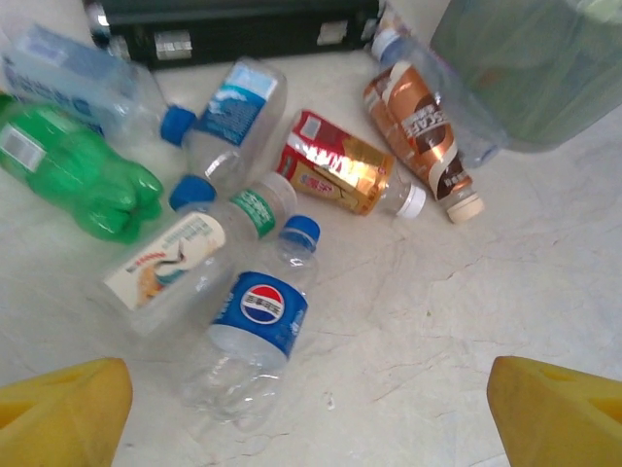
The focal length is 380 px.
(1) remaining gripper advance to the flat black case at 233,24? Give it in metres.
Solution: 0.339
(2) Along the direction of approach, how far does the blue label at 258,321 lie ahead of the tips? Give it in metres.
Solution: 0.119
(3) Which way should you move, and how far in each direction, so you point directly at the flat black case at 233,24? Give it in metres. Positive means left and up.
Solution: (0.067, 0.093)
(4) Tell me whether the blue label at 258,321 is left or right of the end effector.
Solution: left
